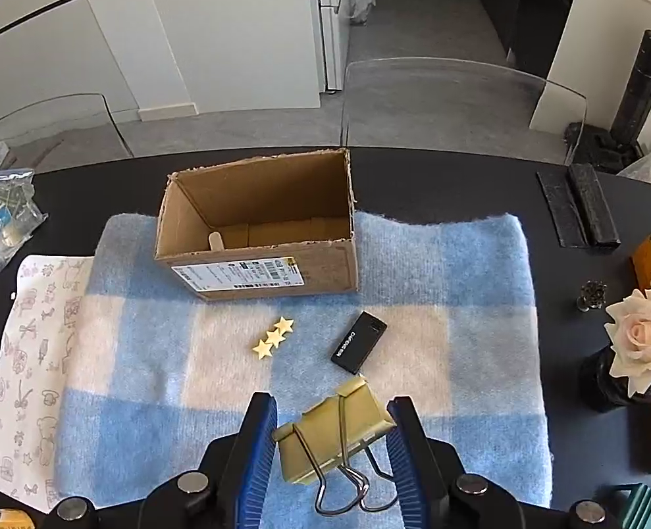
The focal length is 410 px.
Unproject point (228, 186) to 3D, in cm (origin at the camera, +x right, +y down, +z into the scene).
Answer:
(-10.8, -8.9, 44.3)

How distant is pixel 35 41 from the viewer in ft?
4.376

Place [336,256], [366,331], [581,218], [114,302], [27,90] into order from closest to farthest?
[336,256]
[366,331]
[114,302]
[581,218]
[27,90]

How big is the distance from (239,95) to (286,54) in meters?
0.320

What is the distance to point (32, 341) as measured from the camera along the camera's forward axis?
0.503 m

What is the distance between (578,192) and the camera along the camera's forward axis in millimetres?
552

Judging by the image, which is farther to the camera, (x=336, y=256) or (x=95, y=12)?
(x=95, y=12)

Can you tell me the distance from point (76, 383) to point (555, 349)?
614mm

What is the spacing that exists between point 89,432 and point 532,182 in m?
0.720

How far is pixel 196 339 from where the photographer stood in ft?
1.507

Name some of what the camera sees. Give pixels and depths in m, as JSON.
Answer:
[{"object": "yellow star clip", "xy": [271, 336], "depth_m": 0.448}, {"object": "chair", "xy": [642, 513], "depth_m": 0.300}, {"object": "large yellow binder clip", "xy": [335, 438], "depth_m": 0.098}]

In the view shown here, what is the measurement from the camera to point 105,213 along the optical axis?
607 mm

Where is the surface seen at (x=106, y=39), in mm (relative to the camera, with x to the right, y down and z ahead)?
(-953, -1018, 1398)

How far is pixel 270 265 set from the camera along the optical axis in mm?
396

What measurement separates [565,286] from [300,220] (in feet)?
1.226

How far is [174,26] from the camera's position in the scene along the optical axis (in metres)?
1.376

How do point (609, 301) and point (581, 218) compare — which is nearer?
point (609, 301)

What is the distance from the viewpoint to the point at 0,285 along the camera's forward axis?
55.8cm
